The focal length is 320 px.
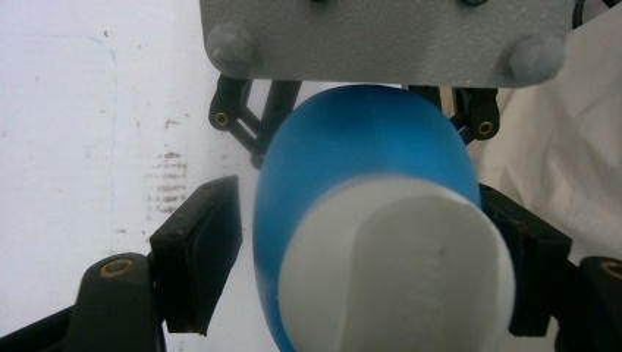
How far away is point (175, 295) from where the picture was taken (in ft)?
0.239

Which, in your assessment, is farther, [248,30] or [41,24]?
[41,24]

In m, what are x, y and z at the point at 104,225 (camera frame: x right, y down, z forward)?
(-0.212, 0.051, 0.326)

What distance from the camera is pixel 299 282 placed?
0.197ft

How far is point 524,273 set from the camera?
0.072 meters

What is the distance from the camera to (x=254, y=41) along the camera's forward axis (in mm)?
77

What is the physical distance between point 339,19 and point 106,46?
13.46 inches

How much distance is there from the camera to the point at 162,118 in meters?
0.323

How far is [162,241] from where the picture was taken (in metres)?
0.071

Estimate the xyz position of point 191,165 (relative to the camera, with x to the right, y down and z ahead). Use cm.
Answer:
(-12.1, -1.1, 32.4)

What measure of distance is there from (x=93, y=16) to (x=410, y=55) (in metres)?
0.370

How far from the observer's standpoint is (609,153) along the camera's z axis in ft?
1.038

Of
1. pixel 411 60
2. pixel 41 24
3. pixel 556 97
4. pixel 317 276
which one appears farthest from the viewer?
pixel 556 97

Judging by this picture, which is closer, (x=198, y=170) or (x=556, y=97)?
(x=198, y=170)

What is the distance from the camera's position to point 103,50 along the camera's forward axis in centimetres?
32.2

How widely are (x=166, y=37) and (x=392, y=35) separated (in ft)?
1.033

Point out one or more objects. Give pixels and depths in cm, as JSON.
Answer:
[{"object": "white cap", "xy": [393, 267], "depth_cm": 5.7}]

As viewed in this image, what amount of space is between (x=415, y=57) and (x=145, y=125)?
313 millimetres
